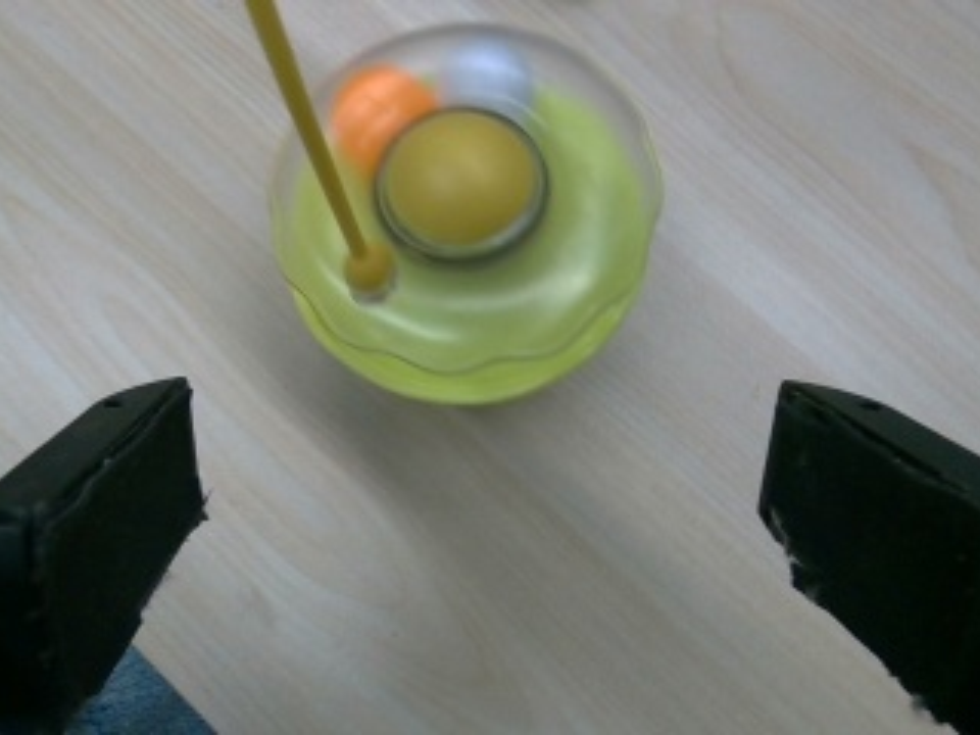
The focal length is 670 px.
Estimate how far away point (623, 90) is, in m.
0.201
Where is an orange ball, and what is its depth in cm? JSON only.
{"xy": [384, 99], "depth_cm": 14.6}
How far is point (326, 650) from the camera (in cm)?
18.3
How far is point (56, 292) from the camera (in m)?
0.202
